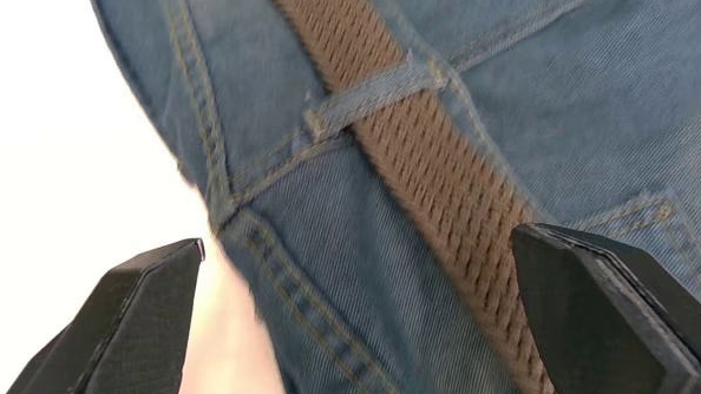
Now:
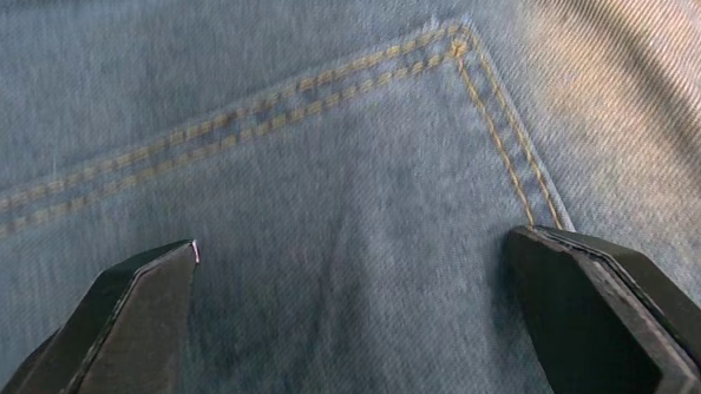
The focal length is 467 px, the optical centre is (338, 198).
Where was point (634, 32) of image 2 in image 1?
out of view
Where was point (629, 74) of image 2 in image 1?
out of view
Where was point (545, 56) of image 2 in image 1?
out of view
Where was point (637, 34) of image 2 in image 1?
out of view
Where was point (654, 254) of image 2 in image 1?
out of view
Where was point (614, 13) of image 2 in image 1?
out of view
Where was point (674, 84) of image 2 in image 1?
out of view
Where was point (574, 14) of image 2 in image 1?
out of view
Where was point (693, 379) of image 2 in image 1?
on the gripper
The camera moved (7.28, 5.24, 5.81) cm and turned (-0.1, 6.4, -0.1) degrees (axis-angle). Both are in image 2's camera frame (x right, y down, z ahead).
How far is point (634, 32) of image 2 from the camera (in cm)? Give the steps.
Same point in image 1: out of view, so can't triangulate
Estimated depth ≈ 11.6 cm
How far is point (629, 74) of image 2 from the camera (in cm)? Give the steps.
Same point in image 1: out of view, so can't triangulate
Estimated depth ≈ 11.3 cm
